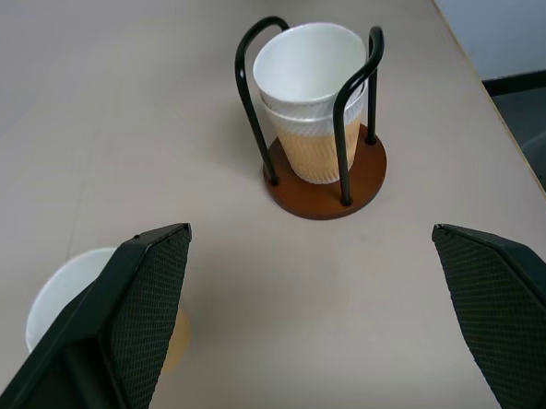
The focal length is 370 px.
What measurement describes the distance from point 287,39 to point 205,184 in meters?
0.15

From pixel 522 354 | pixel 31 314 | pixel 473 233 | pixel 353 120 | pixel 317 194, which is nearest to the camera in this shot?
pixel 522 354

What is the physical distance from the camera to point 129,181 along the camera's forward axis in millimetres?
354

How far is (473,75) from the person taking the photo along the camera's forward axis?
1.136 ft

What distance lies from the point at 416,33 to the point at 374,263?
0.862 ft

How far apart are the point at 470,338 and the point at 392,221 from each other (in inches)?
8.26

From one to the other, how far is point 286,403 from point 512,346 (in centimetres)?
20.5

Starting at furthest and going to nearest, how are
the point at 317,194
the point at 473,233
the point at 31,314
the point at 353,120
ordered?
the point at 317,194, the point at 353,120, the point at 31,314, the point at 473,233

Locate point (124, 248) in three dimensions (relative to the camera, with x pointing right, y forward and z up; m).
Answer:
(-0.032, 0.079, -0.010)

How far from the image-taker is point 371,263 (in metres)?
0.28

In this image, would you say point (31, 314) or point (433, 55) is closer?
point (31, 314)

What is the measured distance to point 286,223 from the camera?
30.3 centimetres

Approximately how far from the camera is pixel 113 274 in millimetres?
70

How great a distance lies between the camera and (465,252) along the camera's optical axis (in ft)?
0.29

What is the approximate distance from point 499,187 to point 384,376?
17.4 cm

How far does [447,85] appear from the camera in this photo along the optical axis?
346 mm

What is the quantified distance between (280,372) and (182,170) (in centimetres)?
20.0

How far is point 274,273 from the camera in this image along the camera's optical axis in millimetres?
285

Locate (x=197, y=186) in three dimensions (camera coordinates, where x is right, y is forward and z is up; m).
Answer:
(-0.069, 0.335, 0.016)

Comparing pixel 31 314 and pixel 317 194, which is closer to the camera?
pixel 31 314

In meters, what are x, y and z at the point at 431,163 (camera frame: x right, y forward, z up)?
(0.134, 0.308, 0.035)

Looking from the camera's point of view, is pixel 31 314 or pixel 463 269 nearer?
pixel 463 269

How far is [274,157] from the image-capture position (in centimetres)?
32.8
